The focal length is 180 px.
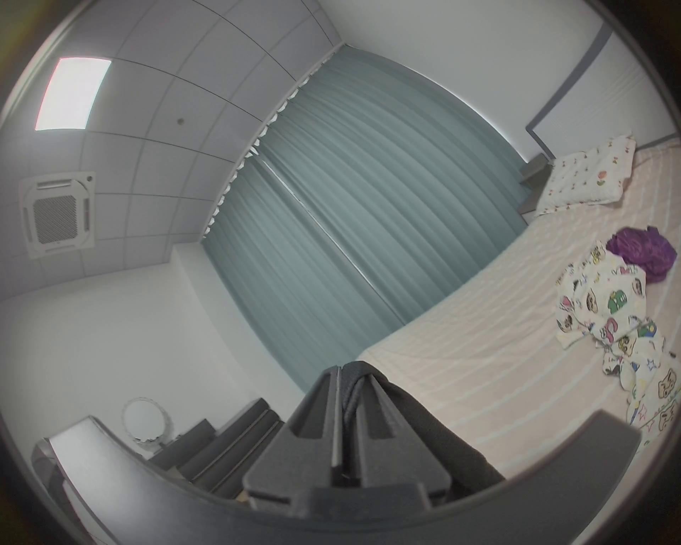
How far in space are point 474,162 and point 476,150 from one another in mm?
116

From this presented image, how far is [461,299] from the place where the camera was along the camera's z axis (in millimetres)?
899

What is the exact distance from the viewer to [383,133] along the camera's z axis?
4.333 feet

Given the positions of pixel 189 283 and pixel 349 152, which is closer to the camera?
pixel 349 152

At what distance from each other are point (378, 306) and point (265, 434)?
1879 millimetres

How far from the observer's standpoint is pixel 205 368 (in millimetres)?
1745

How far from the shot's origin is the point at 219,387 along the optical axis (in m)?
1.716

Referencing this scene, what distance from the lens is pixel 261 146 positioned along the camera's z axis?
1793 mm

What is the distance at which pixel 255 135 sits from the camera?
5.766 ft

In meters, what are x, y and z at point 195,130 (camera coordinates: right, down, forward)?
(-1.412, -1.388, 1.205)

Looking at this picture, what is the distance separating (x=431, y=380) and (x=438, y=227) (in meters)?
1.146

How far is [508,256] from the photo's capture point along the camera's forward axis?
80.2 centimetres

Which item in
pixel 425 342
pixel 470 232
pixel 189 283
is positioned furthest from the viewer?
pixel 189 283

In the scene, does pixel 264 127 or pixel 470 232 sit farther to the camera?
pixel 264 127

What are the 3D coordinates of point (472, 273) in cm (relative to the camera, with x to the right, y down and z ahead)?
(104.9, 0.7, 125.7)

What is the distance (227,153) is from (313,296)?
1952mm

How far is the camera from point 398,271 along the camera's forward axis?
1485 mm

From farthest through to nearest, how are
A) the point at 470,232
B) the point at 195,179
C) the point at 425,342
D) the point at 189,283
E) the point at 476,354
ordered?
1. the point at 189,283
2. the point at 195,179
3. the point at 470,232
4. the point at 425,342
5. the point at 476,354

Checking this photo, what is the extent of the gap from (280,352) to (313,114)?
2745 mm

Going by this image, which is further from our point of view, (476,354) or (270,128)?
(270,128)

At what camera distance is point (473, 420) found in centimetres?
29.1

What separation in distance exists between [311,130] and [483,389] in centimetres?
219.3

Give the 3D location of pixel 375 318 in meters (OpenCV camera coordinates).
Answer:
(0.323, 0.410, 1.627)
